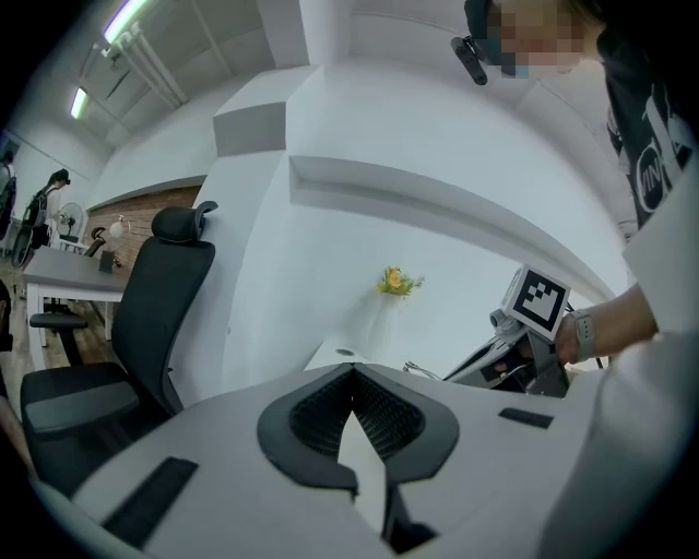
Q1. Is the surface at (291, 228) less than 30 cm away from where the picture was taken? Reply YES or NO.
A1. NO.

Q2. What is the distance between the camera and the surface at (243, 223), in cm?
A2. Approximately 52.8 cm.

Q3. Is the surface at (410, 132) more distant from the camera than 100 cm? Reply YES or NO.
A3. NO.

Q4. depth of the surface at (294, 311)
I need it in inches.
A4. Approximately 26.6 in.

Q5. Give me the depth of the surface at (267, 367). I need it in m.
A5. Approximately 0.644 m.

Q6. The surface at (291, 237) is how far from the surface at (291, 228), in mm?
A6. Approximately 44 mm.

